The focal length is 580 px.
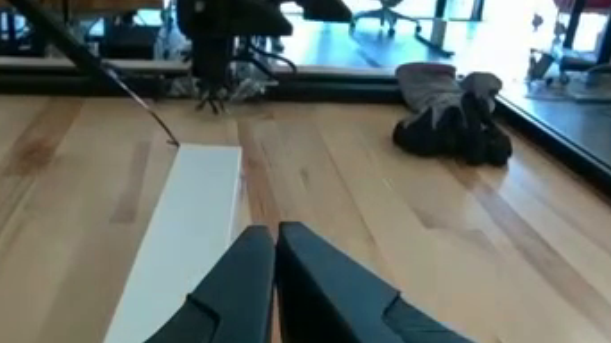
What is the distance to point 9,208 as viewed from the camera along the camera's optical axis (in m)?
0.45

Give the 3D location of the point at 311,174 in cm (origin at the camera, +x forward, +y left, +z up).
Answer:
(56.6, -0.4, -0.2)

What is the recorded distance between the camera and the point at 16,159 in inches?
20.91

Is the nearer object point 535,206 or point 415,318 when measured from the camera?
point 415,318

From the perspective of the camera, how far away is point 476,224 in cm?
51.2

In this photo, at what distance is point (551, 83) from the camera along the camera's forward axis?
343.1 centimetres

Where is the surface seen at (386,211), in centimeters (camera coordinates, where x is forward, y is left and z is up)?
(51.4, -6.8, -3.4)

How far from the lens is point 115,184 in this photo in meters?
0.51

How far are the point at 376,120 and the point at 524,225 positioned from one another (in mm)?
254

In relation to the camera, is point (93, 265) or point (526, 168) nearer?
point (93, 265)

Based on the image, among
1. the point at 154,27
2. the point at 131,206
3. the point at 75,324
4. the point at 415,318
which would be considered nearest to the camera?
the point at 415,318

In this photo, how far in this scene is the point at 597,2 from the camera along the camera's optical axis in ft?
10.95

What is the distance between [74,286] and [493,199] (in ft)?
1.25

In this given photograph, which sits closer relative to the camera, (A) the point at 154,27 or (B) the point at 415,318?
(B) the point at 415,318

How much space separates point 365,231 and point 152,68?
363mm

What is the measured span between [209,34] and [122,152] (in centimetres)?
14.9

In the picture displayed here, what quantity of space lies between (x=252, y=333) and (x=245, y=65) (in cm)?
56.7

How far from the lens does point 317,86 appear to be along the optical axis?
0.75 m

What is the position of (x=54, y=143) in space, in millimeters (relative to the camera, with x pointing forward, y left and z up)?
(575, 261, 29)

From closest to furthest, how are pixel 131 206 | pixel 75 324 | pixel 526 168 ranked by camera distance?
pixel 75 324
pixel 131 206
pixel 526 168

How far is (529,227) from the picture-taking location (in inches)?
20.34

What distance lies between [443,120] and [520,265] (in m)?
0.20

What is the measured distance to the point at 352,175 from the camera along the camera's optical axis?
572 millimetres
